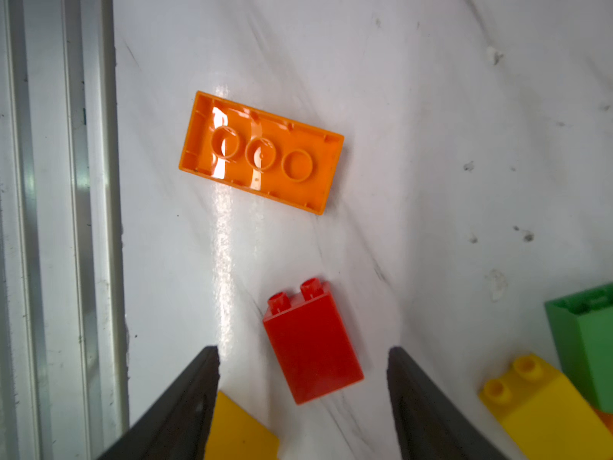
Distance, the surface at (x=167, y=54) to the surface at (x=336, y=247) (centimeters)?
I'd say 11.3 centimeters.
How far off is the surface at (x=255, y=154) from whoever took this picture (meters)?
It's about 0.107 meters away.
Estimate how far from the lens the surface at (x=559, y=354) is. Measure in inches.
4.6 inches.
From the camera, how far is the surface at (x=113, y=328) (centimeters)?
Around 12.9 centimeters.
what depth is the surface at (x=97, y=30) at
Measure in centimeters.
Close to 11.6 centimeters.
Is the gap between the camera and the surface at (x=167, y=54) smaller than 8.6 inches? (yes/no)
Yes
